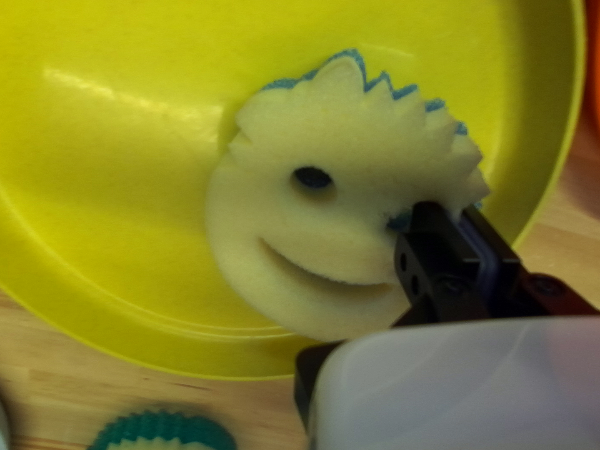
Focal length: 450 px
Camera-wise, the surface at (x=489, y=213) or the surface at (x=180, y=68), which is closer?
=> The surface at (x=180, y=68)
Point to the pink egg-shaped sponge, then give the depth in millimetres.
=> Can't see any pink egg-shaped sponge
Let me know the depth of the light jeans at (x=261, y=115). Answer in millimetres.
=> Light jeans not found
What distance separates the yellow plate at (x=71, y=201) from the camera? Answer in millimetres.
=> 193 mm
